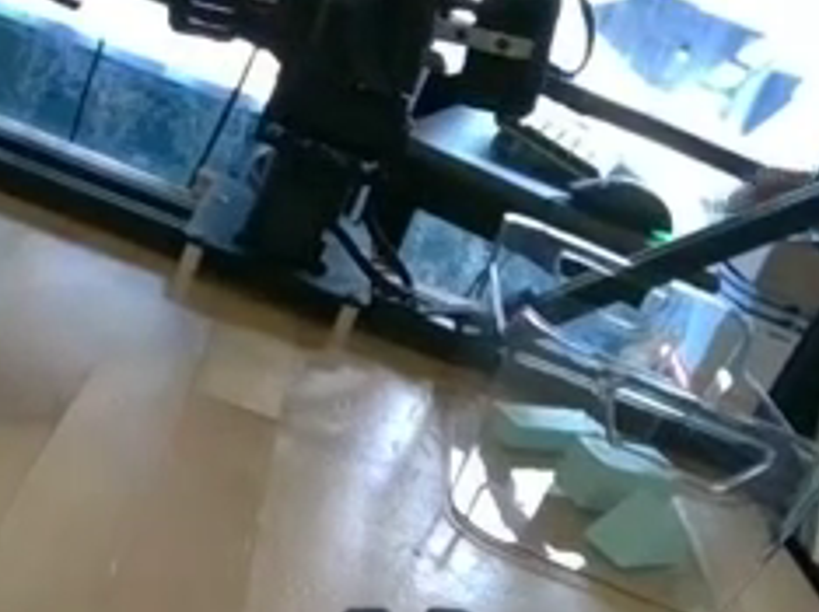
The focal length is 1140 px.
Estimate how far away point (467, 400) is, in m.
0.721
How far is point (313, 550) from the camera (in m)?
0.476
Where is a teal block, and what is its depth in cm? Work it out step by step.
Pixel: (642, 540)
Edge pixels: (599, 551), (680, 518)
Size in pixels = √((680 − 599)² + (551 − 518)²) = 87 px
Physical size ≈ 4.7 cm
Distance from the camera = focal length × physical size ÷ size in pixels = 1140 × 4.7 ÷ 87 = 61.6 cm
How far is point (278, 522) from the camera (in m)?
0.486
